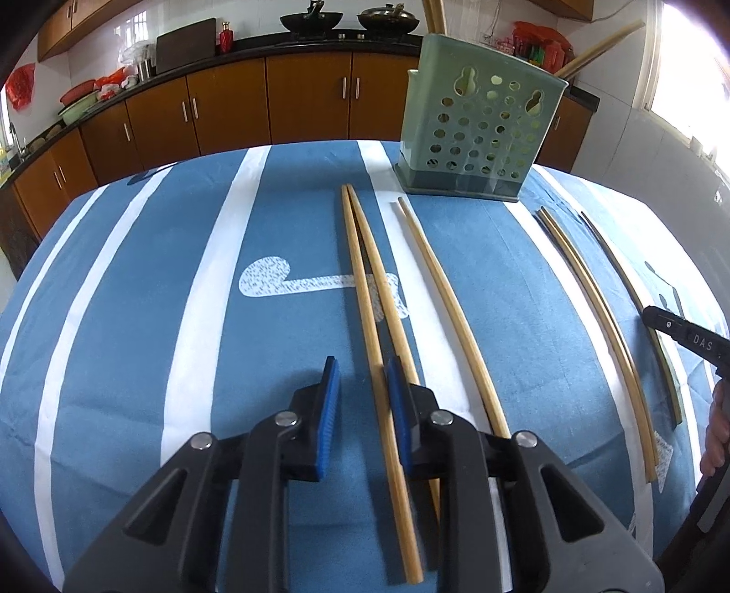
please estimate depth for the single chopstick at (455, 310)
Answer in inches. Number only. 6.0
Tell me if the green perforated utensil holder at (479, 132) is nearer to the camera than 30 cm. Yes.
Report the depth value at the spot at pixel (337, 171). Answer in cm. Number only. 25.3
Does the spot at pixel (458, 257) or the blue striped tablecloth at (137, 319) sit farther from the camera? spot at pixel (458, 257)
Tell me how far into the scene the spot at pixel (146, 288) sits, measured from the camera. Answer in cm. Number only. 15.2
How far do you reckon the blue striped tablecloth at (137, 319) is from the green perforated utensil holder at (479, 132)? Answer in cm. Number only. 29.0
